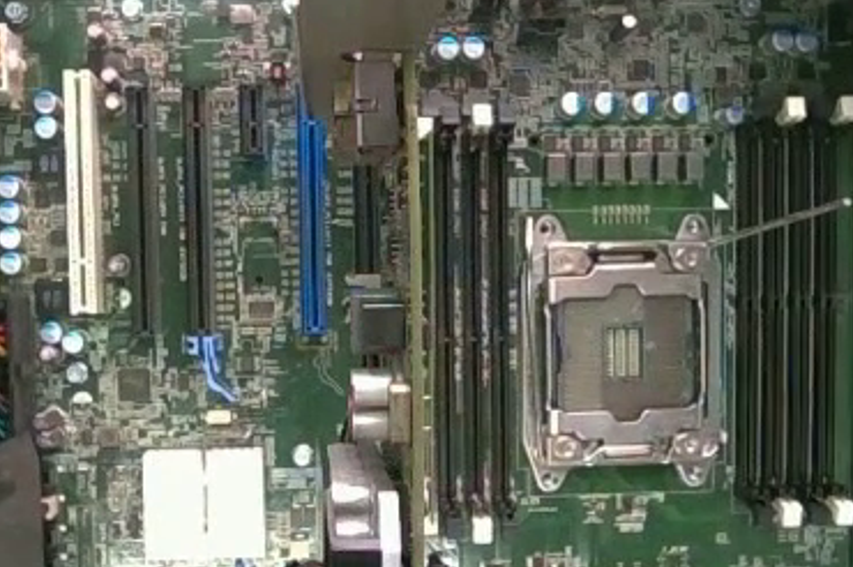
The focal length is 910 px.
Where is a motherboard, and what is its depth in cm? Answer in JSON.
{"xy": [637, 397], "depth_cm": 33.9}
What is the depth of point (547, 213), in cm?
33.7
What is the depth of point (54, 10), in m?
0.33
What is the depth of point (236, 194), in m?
0.33
